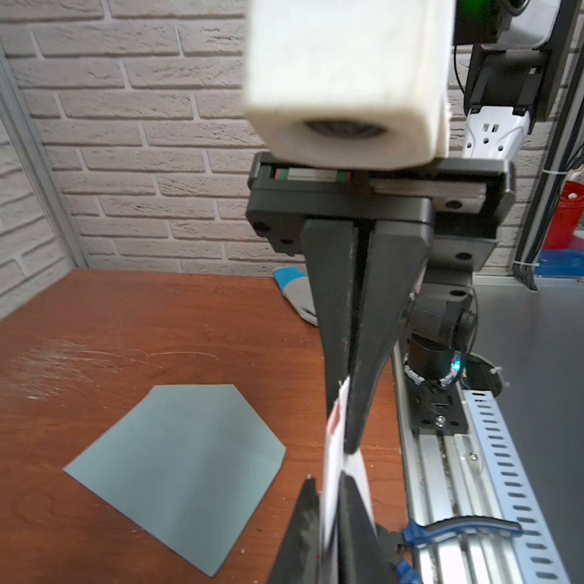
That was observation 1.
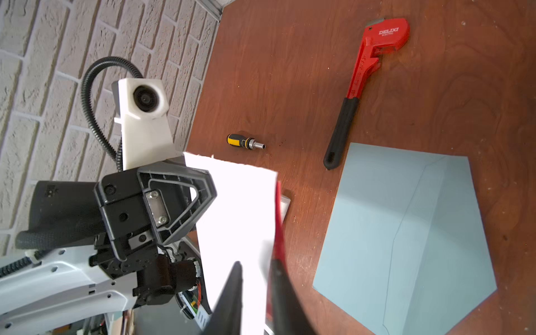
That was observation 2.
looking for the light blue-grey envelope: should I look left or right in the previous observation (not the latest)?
Left.
